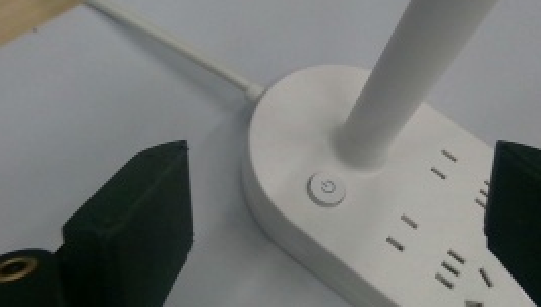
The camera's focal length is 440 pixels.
[INFO] the pale table at (72, 131) to the round power button at (326, 190) dist (mm): 125
[INFO] depth offset the round power button at (326, 190) relative to the white stem at (436, 27) (mm): 60
[INFO] the pale table at (72, 131) distance from viewpoint (mm): 217
[INFO] the surface at (106, 120)/the surface at (478, 47) closer to camera: surface at (106, 120)
[INFO] the surface at (389, 253) depth estimate (mm): 177
[INFO] the white stem at (436, 27) to the surface at (314, 259) straight line (mm): 107
[INFO] 3D dist the surface at (478, 47) to the surface at (375, 161) (mm): 162
